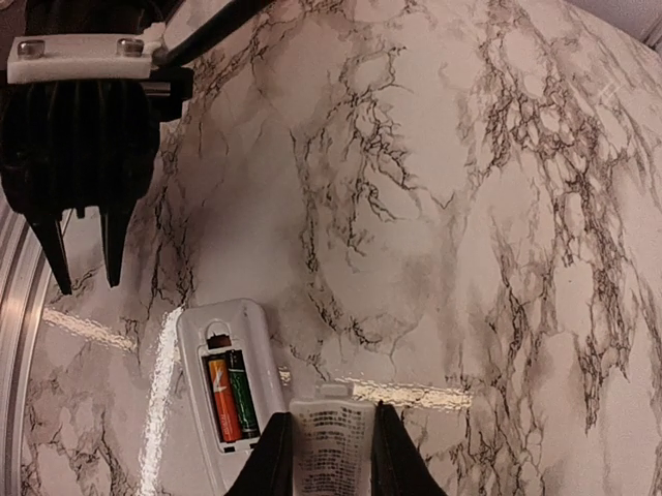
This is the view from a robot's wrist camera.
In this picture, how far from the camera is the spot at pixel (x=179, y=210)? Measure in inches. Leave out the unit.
8.5
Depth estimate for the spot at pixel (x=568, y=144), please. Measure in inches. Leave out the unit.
10.1
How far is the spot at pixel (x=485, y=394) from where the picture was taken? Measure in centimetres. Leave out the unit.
18.7
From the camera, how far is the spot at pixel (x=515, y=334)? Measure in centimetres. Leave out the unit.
19.9
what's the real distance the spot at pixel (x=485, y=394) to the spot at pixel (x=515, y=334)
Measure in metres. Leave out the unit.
0.043
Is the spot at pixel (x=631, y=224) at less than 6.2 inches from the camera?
No
